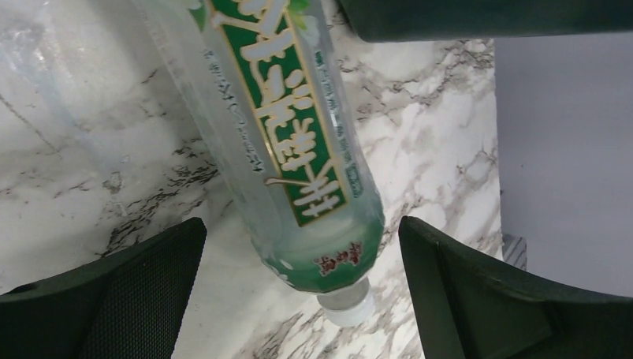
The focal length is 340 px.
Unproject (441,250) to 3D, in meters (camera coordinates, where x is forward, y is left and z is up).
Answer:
(0.104, -0.038, -0.022)

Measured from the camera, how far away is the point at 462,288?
9.0cm

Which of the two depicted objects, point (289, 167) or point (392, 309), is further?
point (392, 309)

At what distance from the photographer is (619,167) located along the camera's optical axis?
1.161 feet

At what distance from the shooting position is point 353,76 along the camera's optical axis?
0.703 ft

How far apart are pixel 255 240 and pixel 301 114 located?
0.205ft

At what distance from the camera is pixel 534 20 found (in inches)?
5.00

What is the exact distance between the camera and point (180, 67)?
0.111 m

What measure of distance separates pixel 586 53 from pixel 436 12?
270mm

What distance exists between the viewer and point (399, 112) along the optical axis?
0.252m

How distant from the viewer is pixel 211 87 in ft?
0.358

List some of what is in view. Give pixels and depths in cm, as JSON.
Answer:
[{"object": "green-labelled bottle", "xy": [296, 121], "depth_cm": 11.7}]

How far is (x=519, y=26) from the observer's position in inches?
5.23

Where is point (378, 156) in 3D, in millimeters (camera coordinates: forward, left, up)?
(246, -45, 16)

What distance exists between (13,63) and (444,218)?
324mm

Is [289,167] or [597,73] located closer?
[289,167]

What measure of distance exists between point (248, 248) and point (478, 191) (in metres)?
0.285

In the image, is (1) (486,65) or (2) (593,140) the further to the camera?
(2) (593,140)
